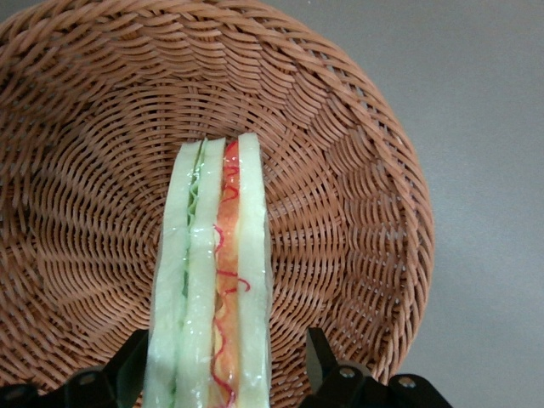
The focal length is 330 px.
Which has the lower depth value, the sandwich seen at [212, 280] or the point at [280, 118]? sandwich seen at [212, 280]
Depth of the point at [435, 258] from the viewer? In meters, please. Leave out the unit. 0.242
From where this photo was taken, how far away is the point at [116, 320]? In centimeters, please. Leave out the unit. 23.5
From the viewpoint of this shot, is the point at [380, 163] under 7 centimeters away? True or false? False.
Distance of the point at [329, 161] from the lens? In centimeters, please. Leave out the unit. 21.0
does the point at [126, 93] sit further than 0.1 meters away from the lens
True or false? True.
